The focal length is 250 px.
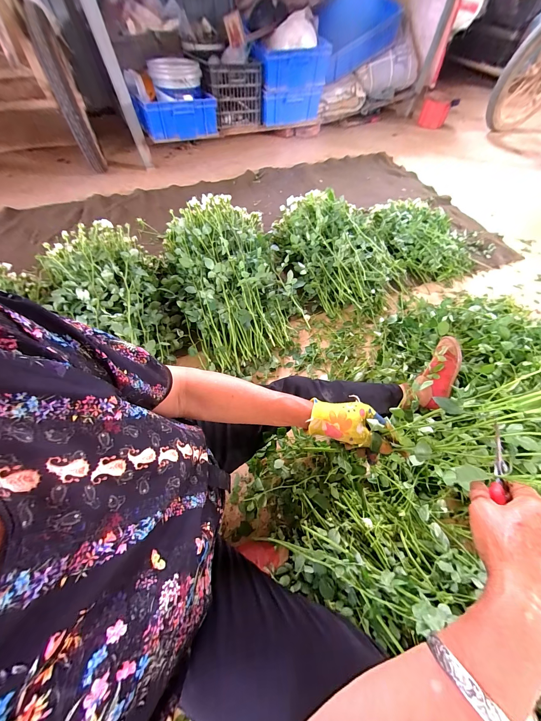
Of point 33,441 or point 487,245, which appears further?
point 487,245

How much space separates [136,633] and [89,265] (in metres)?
0.881

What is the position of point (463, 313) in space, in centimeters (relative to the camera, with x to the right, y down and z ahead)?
(61.7, -15.1, 80.4)

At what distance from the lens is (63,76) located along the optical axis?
3.415 feet

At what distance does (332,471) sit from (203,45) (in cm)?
232.8

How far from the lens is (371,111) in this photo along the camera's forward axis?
1876 millimetres

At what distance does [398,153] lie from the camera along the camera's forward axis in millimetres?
1808

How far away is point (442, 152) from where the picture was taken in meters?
1.776

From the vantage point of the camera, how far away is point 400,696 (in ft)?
0.636

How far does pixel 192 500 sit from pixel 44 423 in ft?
0.539

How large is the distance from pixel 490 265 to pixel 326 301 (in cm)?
79.3

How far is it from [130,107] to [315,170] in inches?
41.43

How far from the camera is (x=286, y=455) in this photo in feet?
2.305

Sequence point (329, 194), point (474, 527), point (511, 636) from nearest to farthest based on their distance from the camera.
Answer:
point (511, 636) → point (474, 527) → point (329, 194)

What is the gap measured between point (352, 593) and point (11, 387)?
0.669 meters

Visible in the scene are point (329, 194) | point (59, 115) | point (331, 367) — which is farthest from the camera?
point (59, 115)

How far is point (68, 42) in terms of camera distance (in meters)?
1.460

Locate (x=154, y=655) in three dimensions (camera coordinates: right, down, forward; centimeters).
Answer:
(-8.2, 20.9, 17.8)

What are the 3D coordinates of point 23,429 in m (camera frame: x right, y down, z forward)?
(-0.159, 0.044, 0.162)

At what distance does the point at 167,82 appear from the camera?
1.190 meters

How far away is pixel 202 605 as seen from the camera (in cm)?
26.1

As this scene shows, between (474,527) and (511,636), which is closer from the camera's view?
(511,636)

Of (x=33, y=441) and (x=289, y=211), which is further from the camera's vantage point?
(x=289, y=211)
